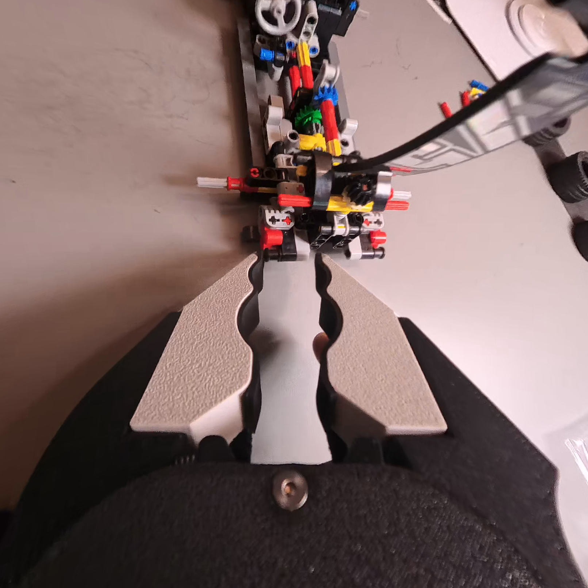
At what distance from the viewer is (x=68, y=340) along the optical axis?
0.131 metres

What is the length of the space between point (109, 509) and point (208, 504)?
16mm

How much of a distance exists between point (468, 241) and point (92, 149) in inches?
10.01

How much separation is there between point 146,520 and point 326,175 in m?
0.123

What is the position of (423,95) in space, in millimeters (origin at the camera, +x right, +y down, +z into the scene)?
(110, -170, 244)

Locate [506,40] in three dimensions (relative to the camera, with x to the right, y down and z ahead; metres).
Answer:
(0.222, -0.269, 0.299)

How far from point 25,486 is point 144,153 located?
159 mm

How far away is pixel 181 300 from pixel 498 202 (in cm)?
26.4

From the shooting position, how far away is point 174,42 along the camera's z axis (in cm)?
17.5

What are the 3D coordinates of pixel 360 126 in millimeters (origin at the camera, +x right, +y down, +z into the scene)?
(49, -126, 213)

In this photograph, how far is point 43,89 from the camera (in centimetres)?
14.6

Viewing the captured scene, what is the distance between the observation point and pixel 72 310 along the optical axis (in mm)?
134

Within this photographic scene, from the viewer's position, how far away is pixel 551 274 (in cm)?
25.3

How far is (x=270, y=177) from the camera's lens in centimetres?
15.0

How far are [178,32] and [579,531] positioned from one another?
0.418 m

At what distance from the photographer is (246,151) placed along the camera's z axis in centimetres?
17.8

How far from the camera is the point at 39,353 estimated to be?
0.127m

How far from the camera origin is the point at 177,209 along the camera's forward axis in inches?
6.22
